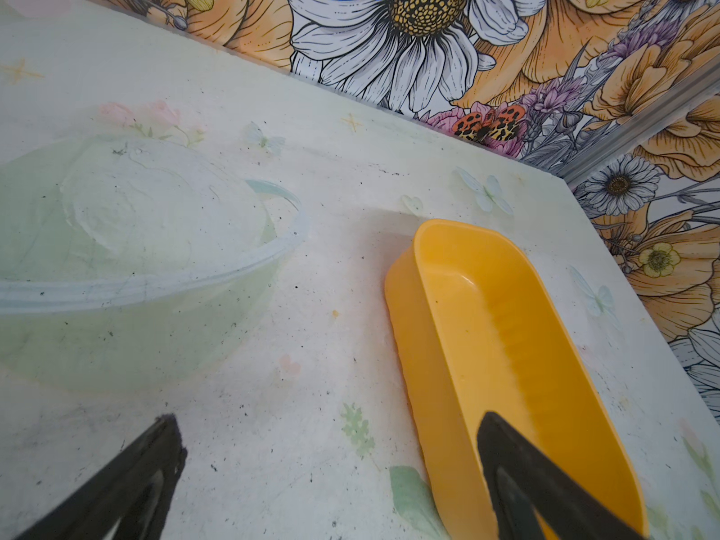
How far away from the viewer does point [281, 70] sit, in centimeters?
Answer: 42 centimeters
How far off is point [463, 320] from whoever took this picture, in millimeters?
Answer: 344 millimeters
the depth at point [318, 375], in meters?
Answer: 0.23 meters
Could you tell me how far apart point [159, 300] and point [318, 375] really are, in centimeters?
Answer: 12 centimeters
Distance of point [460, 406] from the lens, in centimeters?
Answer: 21 centimeters
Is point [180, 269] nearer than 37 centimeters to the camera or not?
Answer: yep
